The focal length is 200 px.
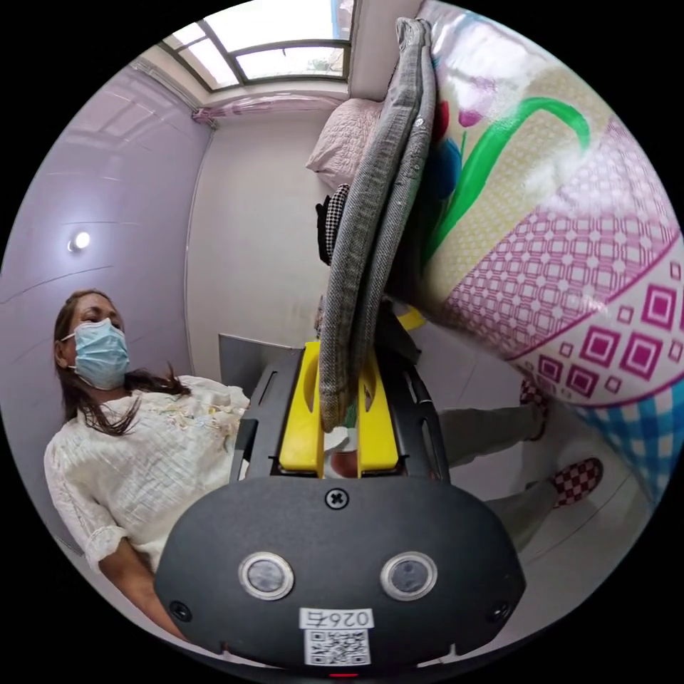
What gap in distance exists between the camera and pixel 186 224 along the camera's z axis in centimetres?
163.8

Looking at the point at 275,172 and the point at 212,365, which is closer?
the point at 275,172

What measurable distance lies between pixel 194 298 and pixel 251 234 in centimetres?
110.9

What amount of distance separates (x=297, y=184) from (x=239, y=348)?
2088 millimetres

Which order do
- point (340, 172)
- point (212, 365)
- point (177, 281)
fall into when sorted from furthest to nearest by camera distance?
point (212, 365)
point (177, 281)
point (340, 172)

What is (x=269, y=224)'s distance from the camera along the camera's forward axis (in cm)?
183.2

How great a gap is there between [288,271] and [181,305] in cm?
140.6

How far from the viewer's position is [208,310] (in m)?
2.23

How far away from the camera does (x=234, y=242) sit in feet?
6.21

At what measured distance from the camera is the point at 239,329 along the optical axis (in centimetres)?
240.5

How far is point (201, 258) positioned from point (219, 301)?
565mm

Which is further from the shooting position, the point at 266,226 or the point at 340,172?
the point at 266,226

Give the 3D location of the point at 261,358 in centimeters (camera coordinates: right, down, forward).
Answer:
(-105.0, 14.2, 261.0)

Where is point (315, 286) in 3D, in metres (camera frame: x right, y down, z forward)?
(-0.267, -0.686, 2.218)

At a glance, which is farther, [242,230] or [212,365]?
[212,365]

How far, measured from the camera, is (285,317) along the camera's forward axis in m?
2.39

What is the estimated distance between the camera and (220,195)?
1.61 metres

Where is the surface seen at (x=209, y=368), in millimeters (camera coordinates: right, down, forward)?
(-1897, 301, 2613)

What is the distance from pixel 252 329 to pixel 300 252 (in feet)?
3.68

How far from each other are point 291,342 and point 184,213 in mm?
2051

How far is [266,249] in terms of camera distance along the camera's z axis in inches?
77.40

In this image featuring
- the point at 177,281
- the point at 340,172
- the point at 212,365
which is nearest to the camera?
the point at 340,172

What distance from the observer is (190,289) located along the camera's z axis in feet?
6.79
